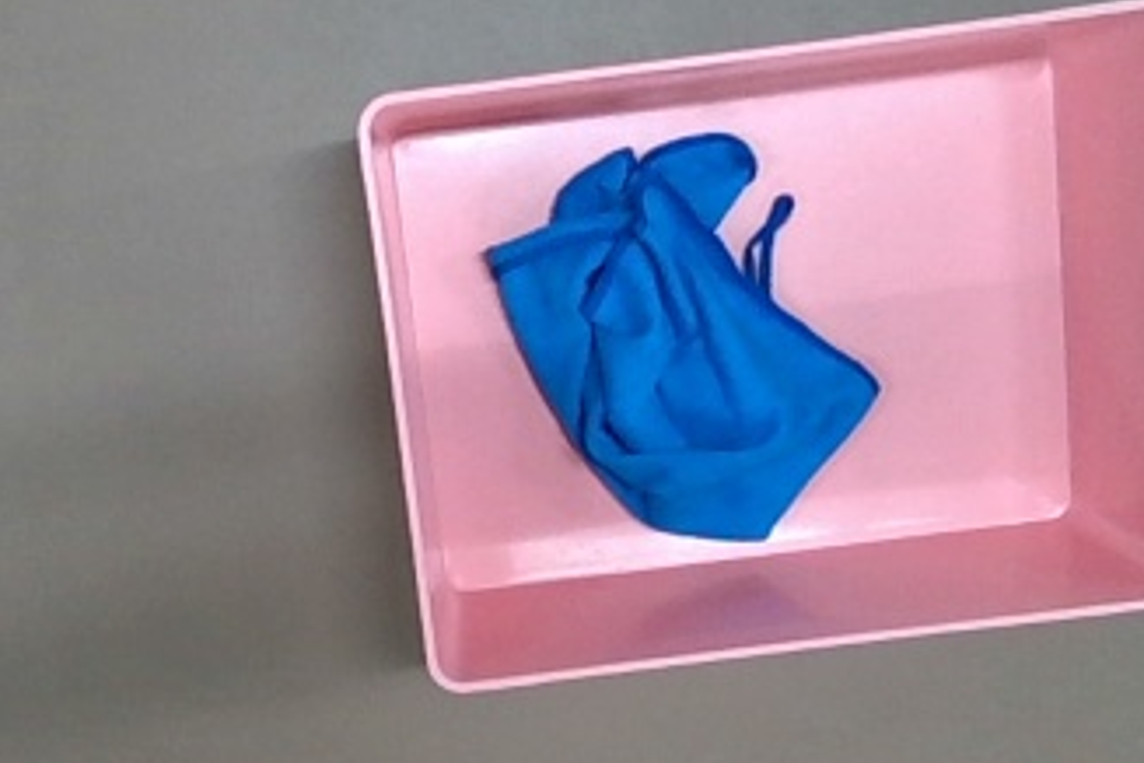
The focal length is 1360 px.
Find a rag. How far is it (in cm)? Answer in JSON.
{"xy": [669, 341], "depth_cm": 59.9}
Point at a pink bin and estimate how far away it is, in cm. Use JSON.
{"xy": [1019, 267], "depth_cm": 62.1}
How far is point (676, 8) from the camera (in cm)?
60.4
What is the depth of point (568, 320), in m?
0.606
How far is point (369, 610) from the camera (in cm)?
65.4
